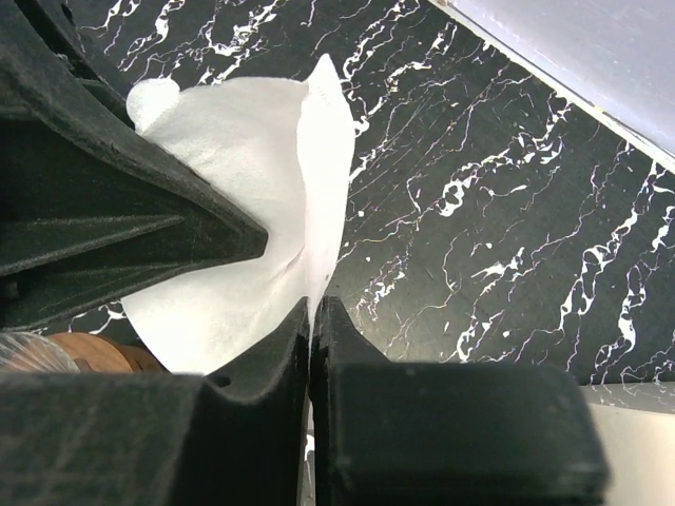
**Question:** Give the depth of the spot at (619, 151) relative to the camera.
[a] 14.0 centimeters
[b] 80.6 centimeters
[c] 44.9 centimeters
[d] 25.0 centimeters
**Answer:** c

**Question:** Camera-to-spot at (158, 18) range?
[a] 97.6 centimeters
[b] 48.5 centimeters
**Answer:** b

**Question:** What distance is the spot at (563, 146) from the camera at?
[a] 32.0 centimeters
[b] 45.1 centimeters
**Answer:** b

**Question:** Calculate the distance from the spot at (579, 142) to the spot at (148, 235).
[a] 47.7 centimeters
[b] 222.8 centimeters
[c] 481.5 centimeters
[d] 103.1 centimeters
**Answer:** a

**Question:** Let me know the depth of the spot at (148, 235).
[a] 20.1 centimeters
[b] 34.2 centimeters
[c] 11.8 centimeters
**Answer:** c

